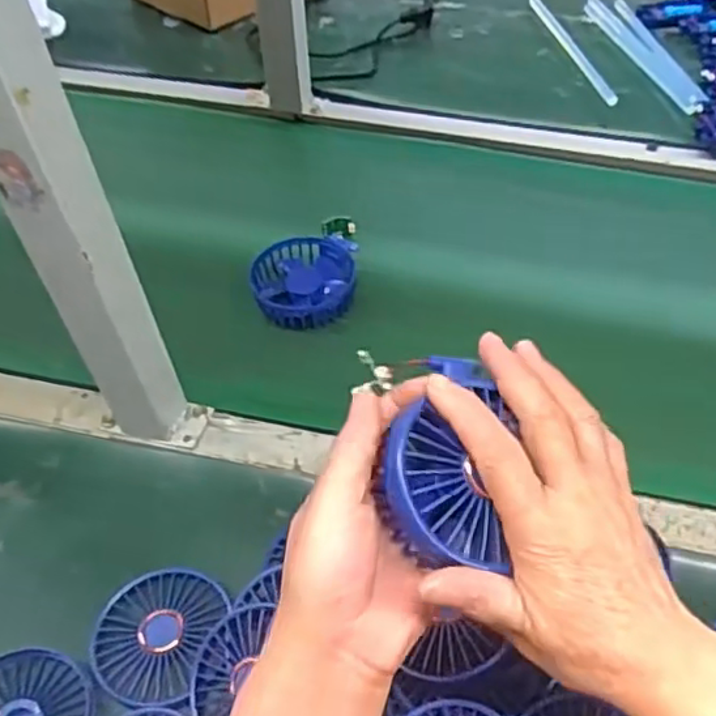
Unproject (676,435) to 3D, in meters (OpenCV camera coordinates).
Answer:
(0.314, 0.077, 0.731)

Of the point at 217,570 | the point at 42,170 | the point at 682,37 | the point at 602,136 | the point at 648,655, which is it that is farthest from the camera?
the point at 682,37

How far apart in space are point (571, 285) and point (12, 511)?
1.733 ft

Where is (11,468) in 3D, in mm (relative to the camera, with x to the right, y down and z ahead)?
(-250, 81, 568)

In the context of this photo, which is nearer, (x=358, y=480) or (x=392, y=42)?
(x=358, y=480)

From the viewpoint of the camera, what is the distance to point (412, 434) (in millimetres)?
335

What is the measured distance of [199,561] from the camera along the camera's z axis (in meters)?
0.56

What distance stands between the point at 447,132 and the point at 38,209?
516 mm

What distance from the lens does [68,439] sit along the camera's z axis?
568mm

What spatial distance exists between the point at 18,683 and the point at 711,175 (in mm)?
726

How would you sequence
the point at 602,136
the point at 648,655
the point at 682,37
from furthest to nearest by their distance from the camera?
the point at 682,37, the point at 602,136, the point at 648,655

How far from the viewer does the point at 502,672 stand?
424 mm

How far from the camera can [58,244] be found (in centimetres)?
43.9

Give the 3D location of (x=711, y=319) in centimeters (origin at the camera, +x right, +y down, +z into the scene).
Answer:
(34.3, -3.7, 72.2)

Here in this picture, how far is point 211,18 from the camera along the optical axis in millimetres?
968

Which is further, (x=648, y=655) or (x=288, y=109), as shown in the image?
(x=288, y=109)

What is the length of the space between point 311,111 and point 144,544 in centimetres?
51.1

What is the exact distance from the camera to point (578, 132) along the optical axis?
81.3cm

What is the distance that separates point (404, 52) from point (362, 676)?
78.1 cm

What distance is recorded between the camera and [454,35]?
93.1 cm

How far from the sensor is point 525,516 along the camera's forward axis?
313 mm

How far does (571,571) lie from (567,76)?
0.71m

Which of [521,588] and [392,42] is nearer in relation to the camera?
[521,588]
